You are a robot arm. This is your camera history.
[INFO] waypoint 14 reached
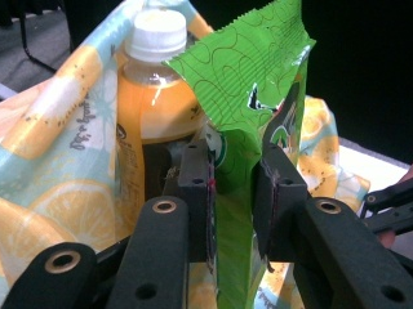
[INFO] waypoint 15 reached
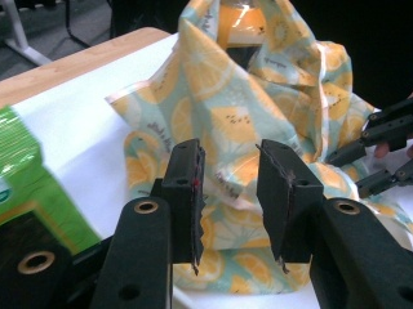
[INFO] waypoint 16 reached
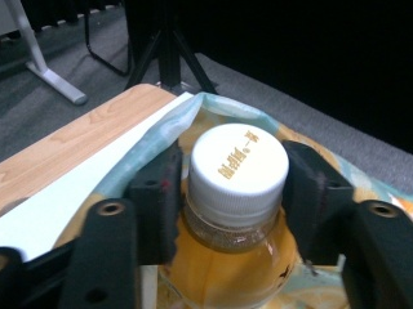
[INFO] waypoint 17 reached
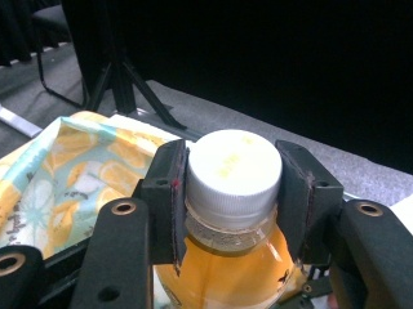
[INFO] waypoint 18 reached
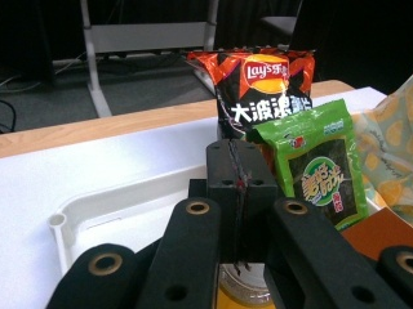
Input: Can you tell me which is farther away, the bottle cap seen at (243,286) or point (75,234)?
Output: Point (75,234) is farther.
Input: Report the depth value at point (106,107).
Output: About 1.513 m.
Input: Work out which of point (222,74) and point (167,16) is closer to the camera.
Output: Point (222,74) is the nearer one.
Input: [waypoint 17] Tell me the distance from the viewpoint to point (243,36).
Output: Estimated at 1.087 m.
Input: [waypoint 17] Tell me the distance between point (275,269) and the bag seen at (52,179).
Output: About 0.130 m, straight-line.
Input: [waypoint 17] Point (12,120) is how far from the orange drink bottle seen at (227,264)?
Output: Close to 1.614 m.
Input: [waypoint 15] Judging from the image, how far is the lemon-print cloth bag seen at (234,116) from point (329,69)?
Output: Just about 0.195 m.
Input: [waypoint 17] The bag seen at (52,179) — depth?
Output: About 0.158 m from the camera.
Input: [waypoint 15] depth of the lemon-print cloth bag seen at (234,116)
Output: The depth is 0.161 m.
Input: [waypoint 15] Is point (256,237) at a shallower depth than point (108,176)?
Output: Yes.
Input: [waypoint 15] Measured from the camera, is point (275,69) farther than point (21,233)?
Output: Yes.
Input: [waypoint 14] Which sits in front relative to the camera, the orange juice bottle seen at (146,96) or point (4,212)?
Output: I'd say point (4,212).
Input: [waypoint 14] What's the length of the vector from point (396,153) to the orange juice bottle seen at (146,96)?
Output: 1.235 m
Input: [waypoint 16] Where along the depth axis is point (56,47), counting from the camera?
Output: Roughly 1.662 m from the viewpoint.
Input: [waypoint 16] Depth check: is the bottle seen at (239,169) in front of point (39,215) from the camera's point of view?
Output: Yes.
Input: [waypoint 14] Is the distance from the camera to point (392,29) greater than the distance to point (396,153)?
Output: No.
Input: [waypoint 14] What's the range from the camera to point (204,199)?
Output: The camera is 0.078 m from point (204,199).
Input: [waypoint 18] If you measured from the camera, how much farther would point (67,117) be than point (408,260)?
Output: by 1.417 m
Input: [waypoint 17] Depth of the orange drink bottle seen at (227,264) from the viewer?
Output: Estimated at 0.097 m.
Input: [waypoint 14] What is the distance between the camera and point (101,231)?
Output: I'd say 0.116 m.
